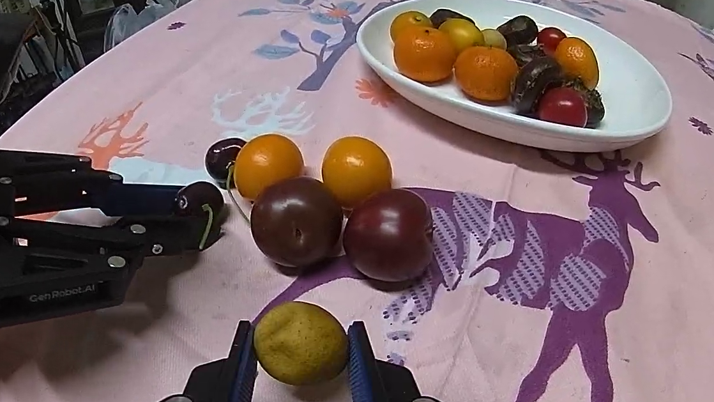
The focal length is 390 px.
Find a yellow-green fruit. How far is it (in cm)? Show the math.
Position in the image: (298, 351)
Edges: (300, 301), (300, 385)
Span in pixels = 385 - 301 = 84 px
Physical span ≈ 2.5 cm
Depth = focal length × physical span / span in pixels = 390 × 2.5 / 84 = 11.6 cm
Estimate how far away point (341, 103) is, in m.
0.263
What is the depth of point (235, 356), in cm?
9.8
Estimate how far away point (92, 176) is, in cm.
18.7
